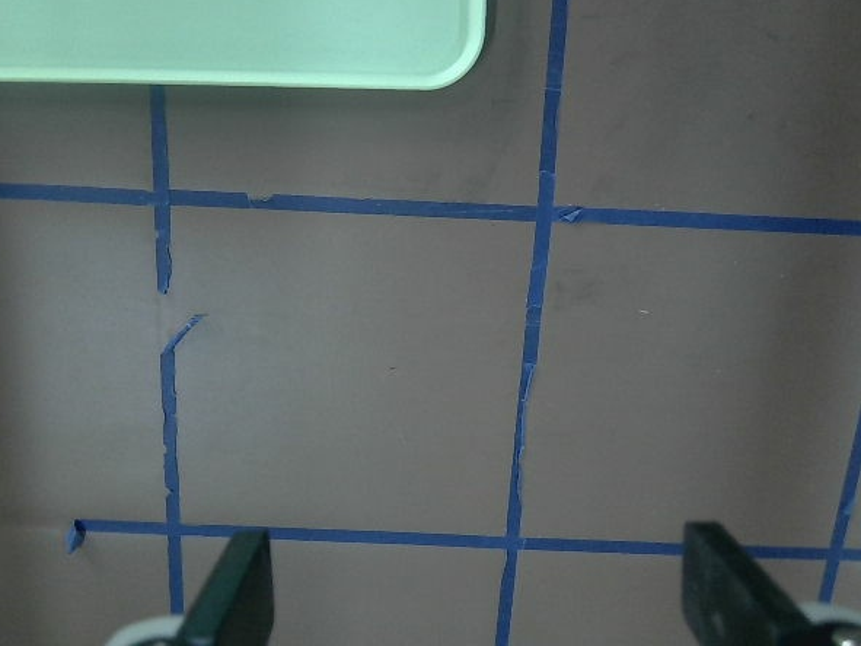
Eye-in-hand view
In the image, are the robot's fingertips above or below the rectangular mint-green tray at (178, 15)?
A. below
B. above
A. below
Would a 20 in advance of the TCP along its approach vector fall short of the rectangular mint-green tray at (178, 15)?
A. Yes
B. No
B. No
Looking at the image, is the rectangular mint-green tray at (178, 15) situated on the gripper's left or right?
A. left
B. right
A. left
